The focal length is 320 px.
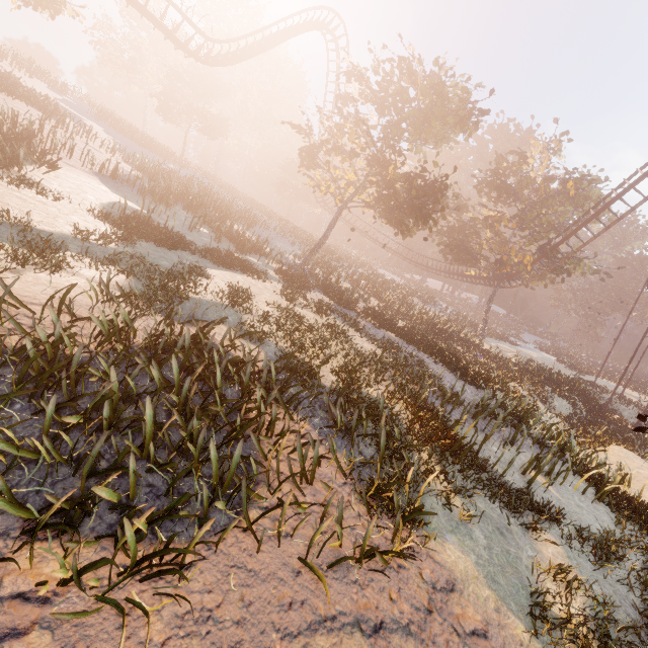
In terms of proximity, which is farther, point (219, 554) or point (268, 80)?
point (268, 80)

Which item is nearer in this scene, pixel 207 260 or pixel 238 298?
pixel 238 298

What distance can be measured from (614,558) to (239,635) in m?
8.50

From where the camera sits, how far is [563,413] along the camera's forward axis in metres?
22.0

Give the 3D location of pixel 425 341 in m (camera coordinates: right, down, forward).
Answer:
(6.07, 1.06, 19.33)

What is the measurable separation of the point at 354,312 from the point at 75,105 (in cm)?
3619

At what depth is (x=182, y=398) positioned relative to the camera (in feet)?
16.8

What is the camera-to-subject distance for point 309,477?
5.32 meters

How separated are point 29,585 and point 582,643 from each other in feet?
22.9

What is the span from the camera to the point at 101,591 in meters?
2.84

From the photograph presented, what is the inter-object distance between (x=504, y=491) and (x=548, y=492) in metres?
2.00

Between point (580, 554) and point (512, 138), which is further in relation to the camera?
point (512, 138)

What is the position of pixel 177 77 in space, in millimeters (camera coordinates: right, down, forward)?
(-17427, -29367, 38594)

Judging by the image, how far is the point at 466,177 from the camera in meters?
76.2

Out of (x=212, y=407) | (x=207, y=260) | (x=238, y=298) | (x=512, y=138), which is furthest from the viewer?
(x=512, y=138)

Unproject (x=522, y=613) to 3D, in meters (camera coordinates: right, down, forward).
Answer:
(3.02, 4.39, 4.93)

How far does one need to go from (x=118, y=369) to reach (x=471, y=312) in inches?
2724

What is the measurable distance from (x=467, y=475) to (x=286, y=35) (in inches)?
1348

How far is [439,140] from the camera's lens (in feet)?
69.1

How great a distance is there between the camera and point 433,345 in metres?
21.0

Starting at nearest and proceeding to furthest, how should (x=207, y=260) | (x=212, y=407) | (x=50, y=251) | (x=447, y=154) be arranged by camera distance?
(x=212, y=407) < (x=50, y=251) < (x=207, y=260) < (x=447, y=154)

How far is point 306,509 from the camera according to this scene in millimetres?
4680

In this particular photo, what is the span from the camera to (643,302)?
6266 centimetres
